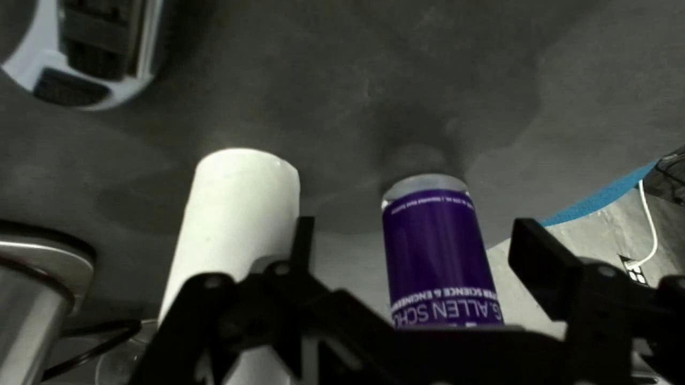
Please tell me the depth of the kettle at (26, 328) as seen from the camera.
(A) 14.7 in
(B) 9.4 in
B
Please tell me the depth of the spot at pixel (272, 359) as seen from the camera.
(A) 5.5 in
(B) 3.6 in
A
Please tell me the depth of the spot at pixel (564, 43) as seen from the camera.
(A) 5.7 in
(B) 9.1 in
A
Please tell me the depth of the purple bottle at (440, 251) as seen from the camera.
(A) 12.7 in
(B) 7.2 in
(C) 39.5 in
(D) 22.4 in
B
Please tell me the depth of the white roll at (235, 213) as seen from the camera.
(A) 10.2 in
(B) 6.4 in
(C) 16.4 in
B
Please tell me the depth of the spot at pixel (73, 274) as seen from the camera.
(A) 5.3 in
(B) 19.8 in
(C) 10.2 in
C
Give the 3D distance separating the kettle at (26, 328) and the purple bottle at (440, 251).
(A) 2.8 in
(B) 5.3 in
(C) 1.5 in
(D) 9.9 in
D
I need the depth offset of the spot at pixel (517, 297) relative to the spot at pixel (339, 43), please.
(A) 38.0 in
(B) 69.8 in
A
